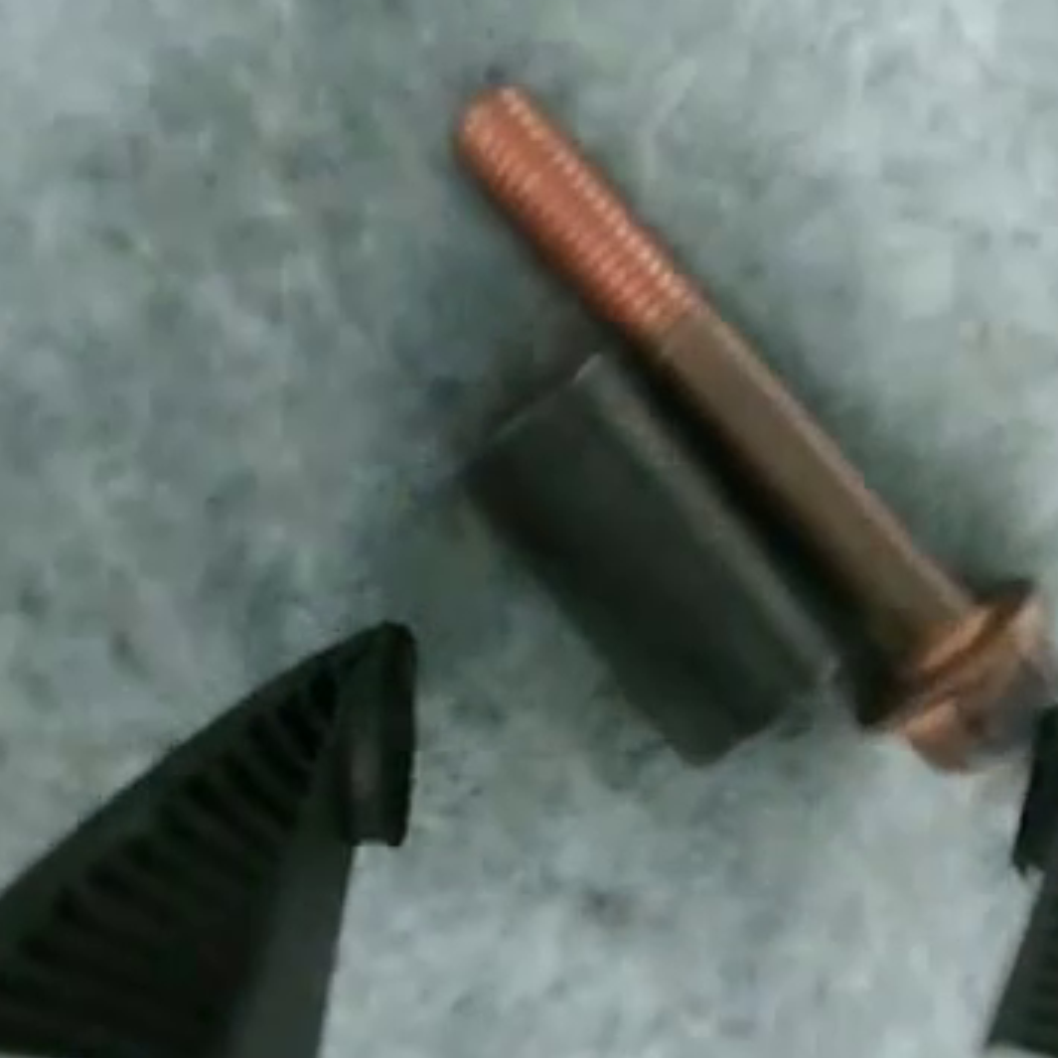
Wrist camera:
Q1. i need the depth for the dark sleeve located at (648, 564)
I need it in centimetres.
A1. 11.1 centimetres

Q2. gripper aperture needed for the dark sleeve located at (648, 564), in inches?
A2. 0.7 inches

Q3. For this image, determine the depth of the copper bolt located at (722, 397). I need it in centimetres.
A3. 11.8 centimetres

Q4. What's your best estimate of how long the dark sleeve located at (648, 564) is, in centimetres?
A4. 3.3 centimetres

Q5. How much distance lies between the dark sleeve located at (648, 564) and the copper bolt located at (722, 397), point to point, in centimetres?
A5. 1.7 centimetres

